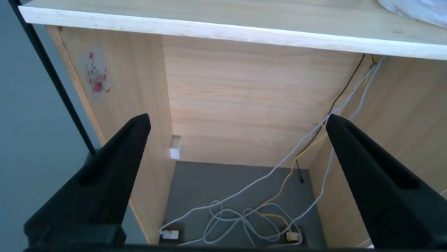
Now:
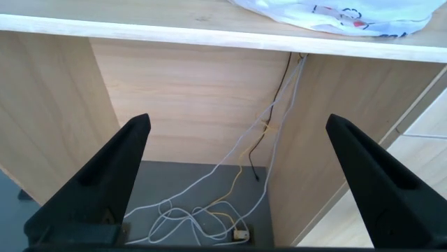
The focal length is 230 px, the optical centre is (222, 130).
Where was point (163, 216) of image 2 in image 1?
[215, 217]
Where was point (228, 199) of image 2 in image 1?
[276, 201]
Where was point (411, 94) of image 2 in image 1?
out of view
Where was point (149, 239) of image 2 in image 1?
[204, 239]
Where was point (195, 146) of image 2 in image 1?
[243, 148]
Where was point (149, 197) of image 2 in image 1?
[199, 198]
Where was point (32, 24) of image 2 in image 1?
[190, 30]
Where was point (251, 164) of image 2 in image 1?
[297, 167]
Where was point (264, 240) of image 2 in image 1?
[316, 242]
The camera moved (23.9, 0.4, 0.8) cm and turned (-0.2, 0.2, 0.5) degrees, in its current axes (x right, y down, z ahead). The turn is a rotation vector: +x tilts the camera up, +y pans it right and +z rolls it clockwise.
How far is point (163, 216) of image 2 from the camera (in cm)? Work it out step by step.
Match in image 1: (215, 217)
Lens distortion: small
Without the rotation = (215, 217) rotated by (0.2, -0.2, -0.5) degrees = (215, 216)
Shift in x = 215 - 163 = 52 px
Pixels from centre = 215 - 222 = -7 px
Depth = (focal length × move right - pixels from centre × move ahead) / shift = (230 × 23.9 - (-7) × 0.8) / 52 = (5497 - (-5.6)) / 52 = 5502.6 / 52 = 105.8 cm
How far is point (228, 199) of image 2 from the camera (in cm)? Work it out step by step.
Match in image 1: (276, 201)
Lens distortion: small
Without the rotation = (276, 201) rotated by (0.2, -0.2, -0.5) degrees = (276, 200)
Shift in x = 276 - 228 = 48 px
Pixels from centre = 276 - 222 = 54 px
Depth = (focal length × move right - pixels from centre × move ahead) / shift = (230 × 23.9 - 54 × 0.8) / 48 = (5497 - 43.2) / 48 = 5453.8 / 48 = 113.6 cm
